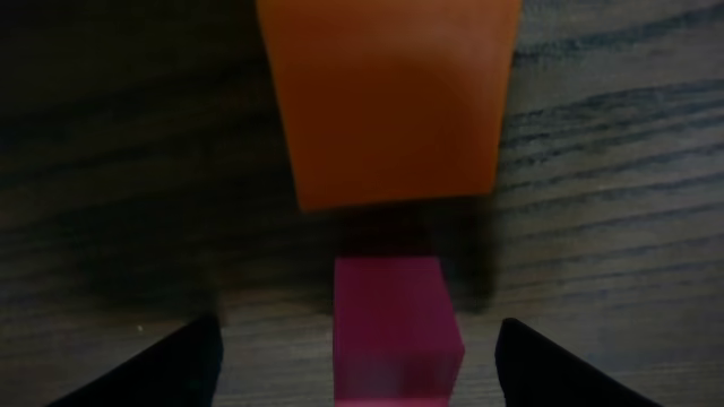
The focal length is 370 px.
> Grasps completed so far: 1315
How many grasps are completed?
1315 grasps
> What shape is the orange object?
Block-like, roughly a cube
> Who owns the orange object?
Can't tell from the photo
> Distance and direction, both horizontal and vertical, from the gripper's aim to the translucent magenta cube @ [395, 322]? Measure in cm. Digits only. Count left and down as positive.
-0.9, -2.1
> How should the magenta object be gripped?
Gently, by two opposite sides
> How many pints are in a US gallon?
8 pints
